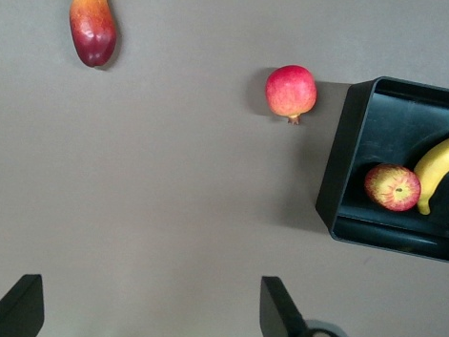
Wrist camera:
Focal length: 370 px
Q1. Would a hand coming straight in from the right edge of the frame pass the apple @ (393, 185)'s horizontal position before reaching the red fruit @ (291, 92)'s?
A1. yes

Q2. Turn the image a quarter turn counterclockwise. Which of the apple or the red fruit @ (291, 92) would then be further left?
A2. the red fruit

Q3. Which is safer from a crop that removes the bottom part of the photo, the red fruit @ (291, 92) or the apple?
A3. the red fruit

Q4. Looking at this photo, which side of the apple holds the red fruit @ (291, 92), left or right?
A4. left

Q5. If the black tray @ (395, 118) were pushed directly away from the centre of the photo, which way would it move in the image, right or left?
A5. right

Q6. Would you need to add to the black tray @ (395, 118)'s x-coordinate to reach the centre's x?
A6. no

